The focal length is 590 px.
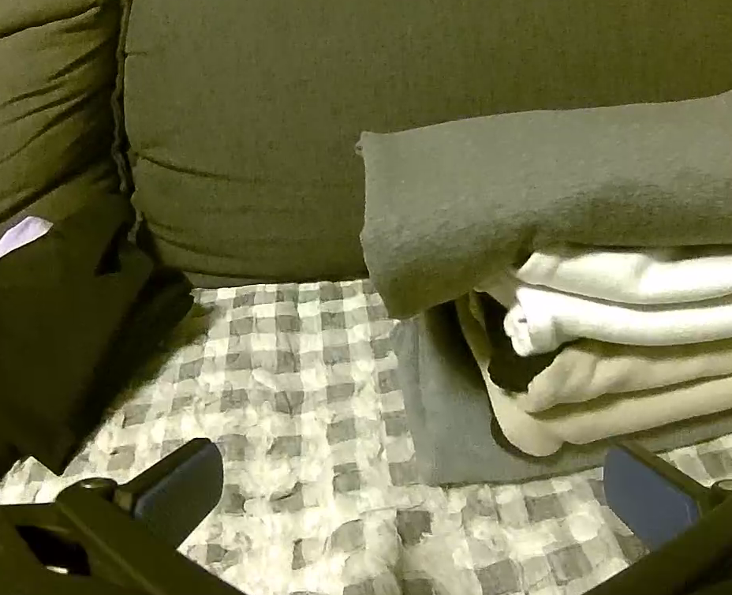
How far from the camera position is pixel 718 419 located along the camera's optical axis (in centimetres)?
19.2

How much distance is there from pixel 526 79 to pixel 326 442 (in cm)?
25.4

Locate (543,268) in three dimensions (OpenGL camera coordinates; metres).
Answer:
(0.046, 0.008, -0.148)

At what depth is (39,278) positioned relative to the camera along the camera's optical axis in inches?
10.64

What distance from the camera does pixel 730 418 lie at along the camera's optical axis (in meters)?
0.193

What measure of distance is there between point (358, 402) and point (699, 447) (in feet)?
0.453

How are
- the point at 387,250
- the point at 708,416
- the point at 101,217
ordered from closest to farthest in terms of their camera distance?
the point at 387,250 < the point at 708,416 < the point at 101,217

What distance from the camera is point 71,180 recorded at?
371 mm

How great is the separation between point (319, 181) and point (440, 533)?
0.232 m

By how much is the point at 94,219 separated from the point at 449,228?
256 millimetres

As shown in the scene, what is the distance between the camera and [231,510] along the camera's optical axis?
0.659 feet

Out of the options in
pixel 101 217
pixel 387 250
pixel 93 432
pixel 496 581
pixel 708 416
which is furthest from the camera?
pixel 101 217

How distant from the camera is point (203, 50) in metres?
0.356

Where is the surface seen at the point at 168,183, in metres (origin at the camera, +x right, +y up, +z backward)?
(-0.129, 0.074, -0.363)

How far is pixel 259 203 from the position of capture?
0.358 metres

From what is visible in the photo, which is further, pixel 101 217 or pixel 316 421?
pixel 101 217

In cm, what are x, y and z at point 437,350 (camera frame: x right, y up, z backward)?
(2.8, -2.1, -23.3)

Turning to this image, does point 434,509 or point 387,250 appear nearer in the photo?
point 387,250

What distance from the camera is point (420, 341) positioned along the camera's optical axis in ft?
0.807

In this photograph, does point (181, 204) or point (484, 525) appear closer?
point (484, 525)

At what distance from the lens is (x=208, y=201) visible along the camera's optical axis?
14.18 inches

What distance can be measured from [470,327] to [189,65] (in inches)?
10.71

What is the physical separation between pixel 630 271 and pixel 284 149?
255 millimetres
